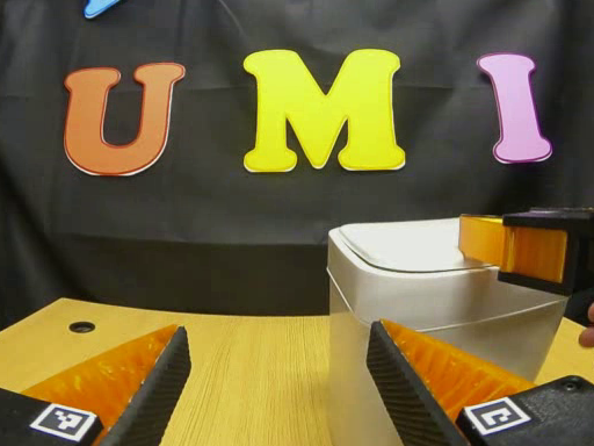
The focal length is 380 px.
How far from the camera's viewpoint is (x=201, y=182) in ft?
2.344

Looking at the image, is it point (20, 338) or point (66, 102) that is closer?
point (20, 338)

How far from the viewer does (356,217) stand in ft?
2.385

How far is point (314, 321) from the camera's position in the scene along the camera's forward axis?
672 mm

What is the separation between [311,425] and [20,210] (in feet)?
2.554

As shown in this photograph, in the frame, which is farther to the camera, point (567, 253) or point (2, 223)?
point (2, 223)

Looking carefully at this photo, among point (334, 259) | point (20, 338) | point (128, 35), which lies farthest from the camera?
point (128, 35)

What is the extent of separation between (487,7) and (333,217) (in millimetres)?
680

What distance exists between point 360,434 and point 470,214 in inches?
23.69

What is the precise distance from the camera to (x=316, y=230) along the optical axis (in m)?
0.725

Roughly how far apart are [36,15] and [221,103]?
583 millimetres

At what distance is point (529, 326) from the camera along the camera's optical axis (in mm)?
237

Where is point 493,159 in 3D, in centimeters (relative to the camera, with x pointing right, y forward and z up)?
(42.4, 70.6, 14.1)

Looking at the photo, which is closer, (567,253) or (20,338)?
(567,253)

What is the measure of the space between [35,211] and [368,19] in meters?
0.893

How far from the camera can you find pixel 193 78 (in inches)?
27.23

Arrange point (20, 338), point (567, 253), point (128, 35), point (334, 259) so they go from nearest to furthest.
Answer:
point (567, 253) → point (334, 259) → point (20, 338) → point (128, 35)

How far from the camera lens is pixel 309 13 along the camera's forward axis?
67.8cm

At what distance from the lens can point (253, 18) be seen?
67.6 cm

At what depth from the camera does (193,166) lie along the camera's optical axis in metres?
0.712

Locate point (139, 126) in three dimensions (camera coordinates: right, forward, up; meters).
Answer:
(-0.329, 0.698, 0.223)

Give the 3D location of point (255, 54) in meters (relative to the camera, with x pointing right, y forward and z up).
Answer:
(-0.084, 0.688, 0.393)

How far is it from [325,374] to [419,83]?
646 mm
